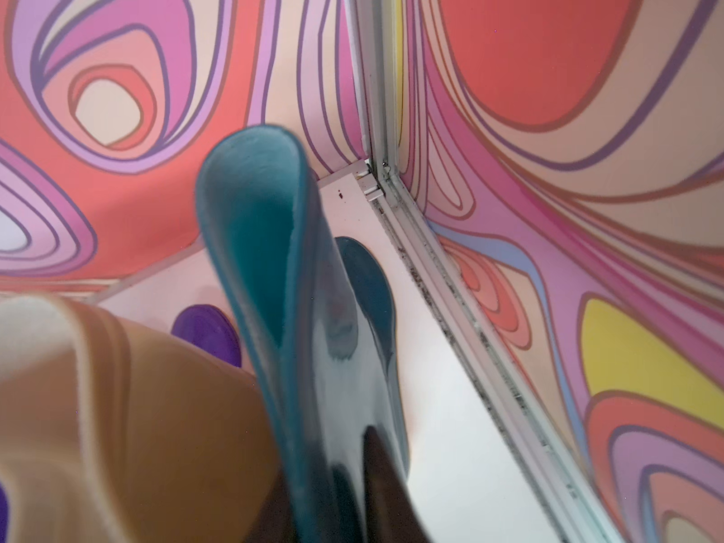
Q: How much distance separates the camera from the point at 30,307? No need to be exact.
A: Approximately 3 inches
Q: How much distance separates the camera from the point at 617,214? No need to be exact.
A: Approximately 6 inches
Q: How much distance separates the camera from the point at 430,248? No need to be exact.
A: Approximately 16 inches
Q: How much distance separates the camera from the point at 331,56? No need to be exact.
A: Approximately 13 inches
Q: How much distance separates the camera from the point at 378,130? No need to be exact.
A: Approximately 16 inches
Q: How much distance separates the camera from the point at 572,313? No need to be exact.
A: Approximately 9 inches
